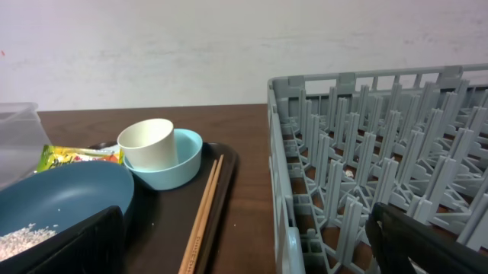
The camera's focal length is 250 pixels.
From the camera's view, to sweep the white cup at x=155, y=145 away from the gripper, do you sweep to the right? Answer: no
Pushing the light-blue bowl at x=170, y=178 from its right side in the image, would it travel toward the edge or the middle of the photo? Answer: the edge
